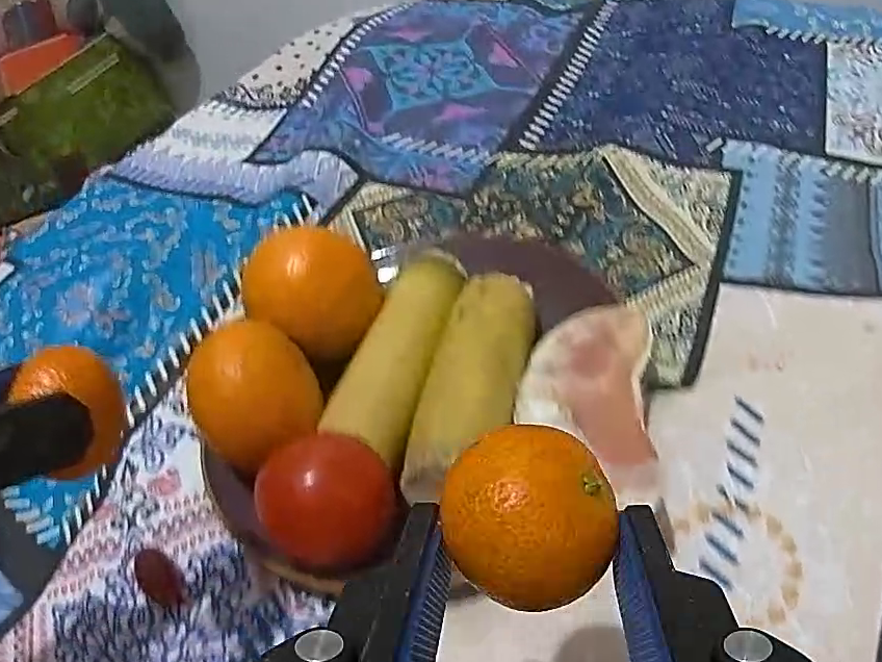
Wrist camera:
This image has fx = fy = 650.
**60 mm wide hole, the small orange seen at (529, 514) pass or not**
yes

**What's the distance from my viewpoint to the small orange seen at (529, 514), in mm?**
roughly 104 mm

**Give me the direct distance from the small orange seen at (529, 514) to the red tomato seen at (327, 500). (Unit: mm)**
roughly 116 mm

